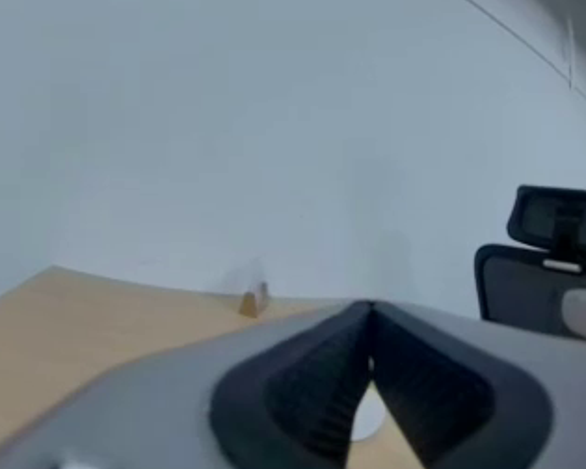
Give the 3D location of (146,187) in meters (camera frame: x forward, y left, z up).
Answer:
(0.742, 0.401, 0.113)

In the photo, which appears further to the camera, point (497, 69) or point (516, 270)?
point (497, 69)

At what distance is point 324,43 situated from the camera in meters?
0.765

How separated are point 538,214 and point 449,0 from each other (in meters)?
1.037

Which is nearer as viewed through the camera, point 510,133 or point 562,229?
point 562,229

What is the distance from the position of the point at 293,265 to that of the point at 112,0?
0.968m

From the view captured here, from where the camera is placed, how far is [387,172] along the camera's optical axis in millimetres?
890

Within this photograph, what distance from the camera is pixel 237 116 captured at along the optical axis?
0.758m

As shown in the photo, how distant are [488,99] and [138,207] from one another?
54.99 inches

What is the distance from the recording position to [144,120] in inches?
27.84

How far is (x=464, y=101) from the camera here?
0.921 metres

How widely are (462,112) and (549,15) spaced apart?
4.357ft

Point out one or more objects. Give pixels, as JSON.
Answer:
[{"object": "plate", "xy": [365, 417]}]

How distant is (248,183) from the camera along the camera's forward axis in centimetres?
80.0

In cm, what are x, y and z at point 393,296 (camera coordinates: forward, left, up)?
(97.8, -35.0, -23.4)

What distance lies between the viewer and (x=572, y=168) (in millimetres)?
1193

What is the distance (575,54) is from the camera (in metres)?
1.081
